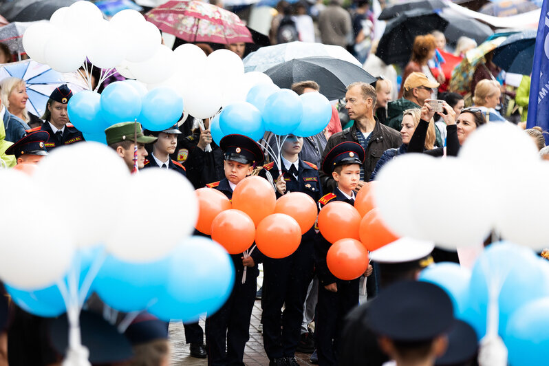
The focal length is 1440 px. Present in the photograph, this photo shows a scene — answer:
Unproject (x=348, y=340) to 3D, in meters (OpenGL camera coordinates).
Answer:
(0.32, -0.69, -6.33)

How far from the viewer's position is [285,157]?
13.5m

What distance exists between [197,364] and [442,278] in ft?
21.8

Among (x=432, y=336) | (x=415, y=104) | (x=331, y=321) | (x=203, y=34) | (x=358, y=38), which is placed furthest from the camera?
(x=358, y=38)

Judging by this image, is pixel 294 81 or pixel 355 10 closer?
pixel 294 81

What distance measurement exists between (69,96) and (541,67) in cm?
490

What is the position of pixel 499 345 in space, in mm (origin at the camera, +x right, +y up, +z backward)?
(887, -638, -5672)

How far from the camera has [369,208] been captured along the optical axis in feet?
36.3

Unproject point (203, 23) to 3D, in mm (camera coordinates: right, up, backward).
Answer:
(-1017, 2283, -20578)

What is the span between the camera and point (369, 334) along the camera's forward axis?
20.0ft

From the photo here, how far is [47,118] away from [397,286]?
991cm

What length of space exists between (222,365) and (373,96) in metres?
4.09

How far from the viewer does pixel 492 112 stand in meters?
16.7

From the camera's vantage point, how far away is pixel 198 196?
10.9m

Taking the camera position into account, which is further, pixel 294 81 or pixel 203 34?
pixel 203 34

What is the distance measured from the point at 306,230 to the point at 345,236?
14.8 inches

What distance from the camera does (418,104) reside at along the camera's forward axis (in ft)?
54.7

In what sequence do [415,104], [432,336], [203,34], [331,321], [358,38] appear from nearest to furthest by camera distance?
1. [432,336]
2. [331,321]
3. [415,104]
4. [203,34]
5. [358,38]

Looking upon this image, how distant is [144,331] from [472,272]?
4.72 feet

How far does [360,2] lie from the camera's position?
108ft

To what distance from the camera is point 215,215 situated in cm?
1074

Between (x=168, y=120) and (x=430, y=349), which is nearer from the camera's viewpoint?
(x=430, y=349)

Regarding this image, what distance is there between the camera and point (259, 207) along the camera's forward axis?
10625 mm
